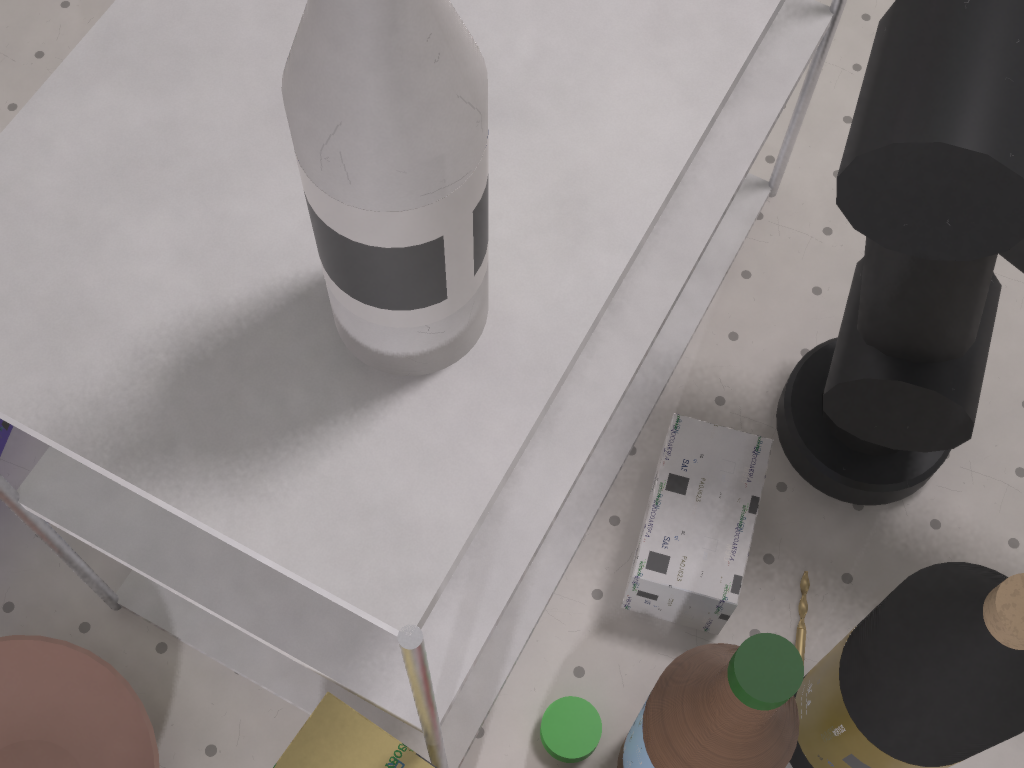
The real width of the box near [698, 524] is roughly 6.7 cm.
The object referred to as the box near [698, 524] is roughly 13.3 cm long.
Of the box near [698, 524] and the bottle near [721, 709], the one farther from the camera is the box.
From the lens, the drill bit is about 86.4 cm away.
